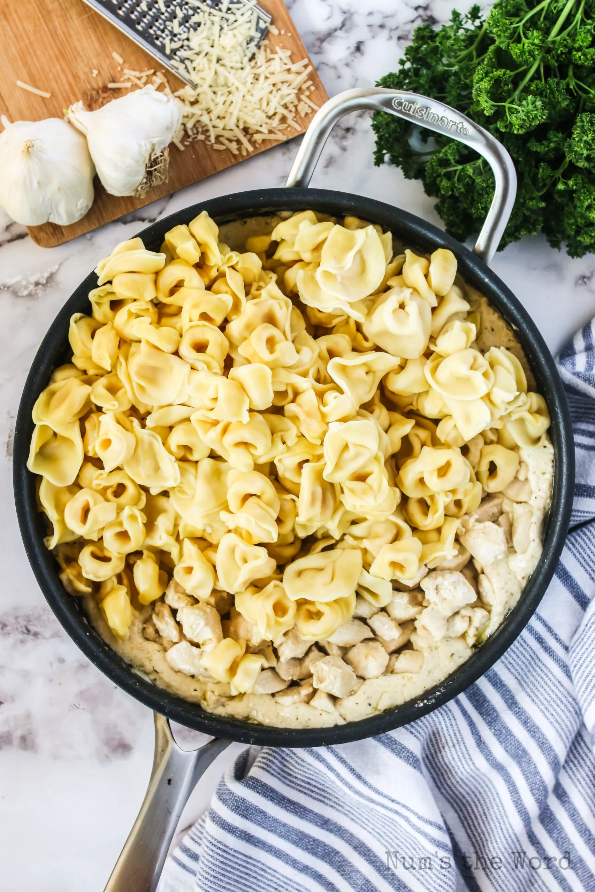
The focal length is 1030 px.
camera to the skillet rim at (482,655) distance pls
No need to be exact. approximately 56 cm
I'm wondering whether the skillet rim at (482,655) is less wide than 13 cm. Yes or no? no
